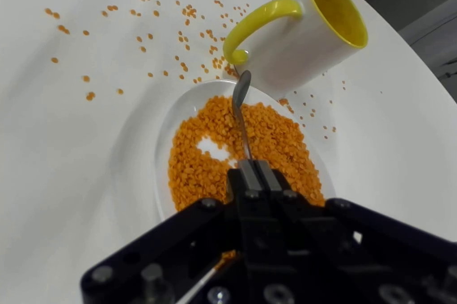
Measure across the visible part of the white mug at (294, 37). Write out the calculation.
Real size ≈ 12.3 cm
Endpoints: (238, 72), (353, 1)
Size in the image = √((353 - 238)² + (72 - 1)²) = 135 px
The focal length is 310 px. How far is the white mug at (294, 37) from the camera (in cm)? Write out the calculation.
Distance from the camera = focal length × real size / size in the image = 310 × 12.3 / 135 = 28.2 cm
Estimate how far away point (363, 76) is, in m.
0.484
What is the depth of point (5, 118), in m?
0.175
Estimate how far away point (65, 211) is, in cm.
17.3
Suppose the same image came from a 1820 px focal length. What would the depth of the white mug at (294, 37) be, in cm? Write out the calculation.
Distance from the camera = focal length × real size / size in the image = 1820 × 12.3 / 135 = 165.8 cm
